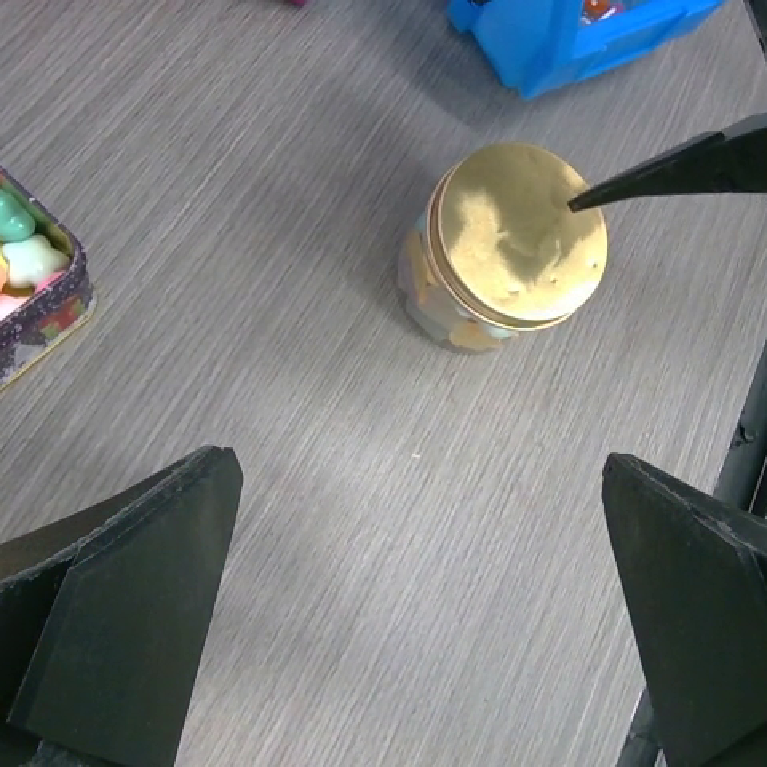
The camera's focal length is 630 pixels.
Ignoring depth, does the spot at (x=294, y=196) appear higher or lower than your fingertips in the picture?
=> higher
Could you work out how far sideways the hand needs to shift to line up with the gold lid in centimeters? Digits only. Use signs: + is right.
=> 4.5
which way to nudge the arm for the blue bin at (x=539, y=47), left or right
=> right
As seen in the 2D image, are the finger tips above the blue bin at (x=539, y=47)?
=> no
